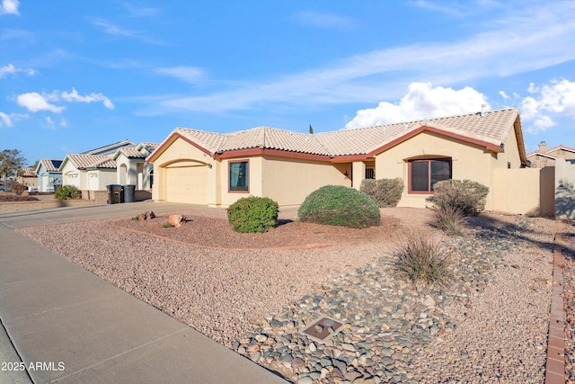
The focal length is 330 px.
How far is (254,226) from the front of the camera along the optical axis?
9.61 meters

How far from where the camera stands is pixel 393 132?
71.0 feet

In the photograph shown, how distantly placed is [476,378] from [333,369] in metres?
1.31

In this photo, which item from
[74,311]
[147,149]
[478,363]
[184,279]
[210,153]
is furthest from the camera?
[147,149]

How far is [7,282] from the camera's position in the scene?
225 inches

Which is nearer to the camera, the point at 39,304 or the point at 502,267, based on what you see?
the point at 39,304

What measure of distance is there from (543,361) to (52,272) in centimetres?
764

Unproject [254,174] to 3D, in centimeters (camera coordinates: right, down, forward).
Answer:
(-169, -88, 1702)

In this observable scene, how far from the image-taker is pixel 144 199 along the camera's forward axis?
2616cm

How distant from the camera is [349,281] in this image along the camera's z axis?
5629 millimetres

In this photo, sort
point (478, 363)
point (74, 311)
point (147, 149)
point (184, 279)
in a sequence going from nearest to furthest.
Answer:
point (478, 363) → point (74, 311) → point (184, 279) → point (147, 149)

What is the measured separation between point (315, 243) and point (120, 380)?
5.68 metres

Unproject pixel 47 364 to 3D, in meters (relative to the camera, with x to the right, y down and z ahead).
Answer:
(-2.37, 1.70, 3.24)

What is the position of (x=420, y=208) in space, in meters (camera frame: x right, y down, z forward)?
(6.49, 0.79, 16.03)

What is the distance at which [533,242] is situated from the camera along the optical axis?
327 inches

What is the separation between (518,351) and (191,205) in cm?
1855

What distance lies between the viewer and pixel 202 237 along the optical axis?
9289 mm

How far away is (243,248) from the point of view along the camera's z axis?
7867mm

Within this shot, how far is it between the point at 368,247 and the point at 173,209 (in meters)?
12.1

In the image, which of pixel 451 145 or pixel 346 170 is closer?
pixel 451 145

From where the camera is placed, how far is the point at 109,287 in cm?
546

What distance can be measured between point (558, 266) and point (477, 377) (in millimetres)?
4482

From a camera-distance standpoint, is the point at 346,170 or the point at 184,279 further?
the point at 346,170
